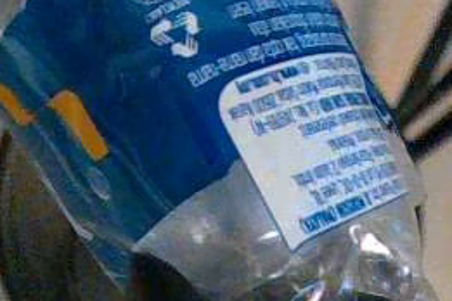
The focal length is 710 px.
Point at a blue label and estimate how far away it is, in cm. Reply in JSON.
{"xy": [187, 49], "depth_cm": 10.1}
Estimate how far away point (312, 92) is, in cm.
10.5
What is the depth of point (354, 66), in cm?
11.3
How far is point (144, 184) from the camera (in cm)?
10.4
